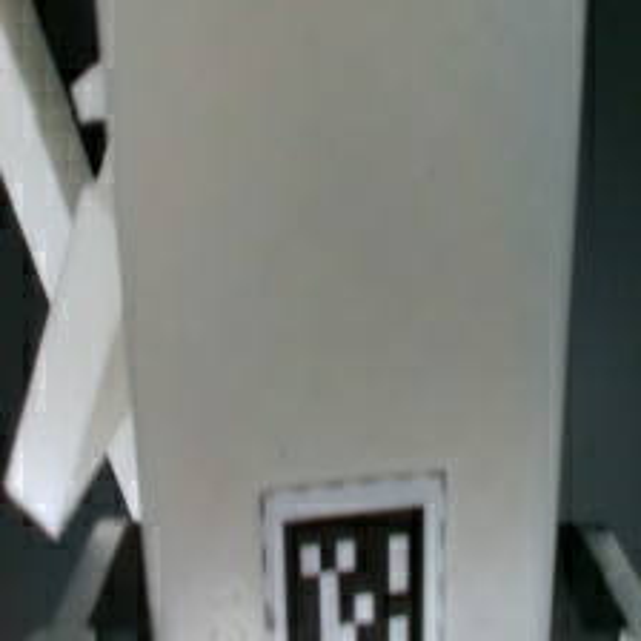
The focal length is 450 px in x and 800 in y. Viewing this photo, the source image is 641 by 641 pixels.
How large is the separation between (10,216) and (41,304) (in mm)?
28

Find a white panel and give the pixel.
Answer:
(344,258)

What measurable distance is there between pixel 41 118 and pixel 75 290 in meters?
0.113

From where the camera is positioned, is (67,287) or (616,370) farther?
(616,370)

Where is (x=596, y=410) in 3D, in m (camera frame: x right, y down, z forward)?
(0.144, 0.028, 0.241)

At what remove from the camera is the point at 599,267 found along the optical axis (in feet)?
0.751

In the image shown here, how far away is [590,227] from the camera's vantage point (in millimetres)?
225

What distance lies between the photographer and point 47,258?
205 millimetres

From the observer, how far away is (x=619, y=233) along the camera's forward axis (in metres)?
0.226

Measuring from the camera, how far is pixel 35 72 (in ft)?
0.653

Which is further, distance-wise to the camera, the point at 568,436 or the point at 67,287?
the point at 568,436

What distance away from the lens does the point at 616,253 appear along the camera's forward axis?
0.227 metres

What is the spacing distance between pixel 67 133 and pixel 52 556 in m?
0.134

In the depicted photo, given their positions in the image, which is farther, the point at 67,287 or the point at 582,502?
the point at 582,502

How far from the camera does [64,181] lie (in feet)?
0.666

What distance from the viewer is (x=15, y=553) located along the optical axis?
0.823 ft

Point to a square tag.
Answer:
(356,568)

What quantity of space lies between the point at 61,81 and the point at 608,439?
0.295 meters

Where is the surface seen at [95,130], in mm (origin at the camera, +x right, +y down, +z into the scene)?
(-110, -50, 218)
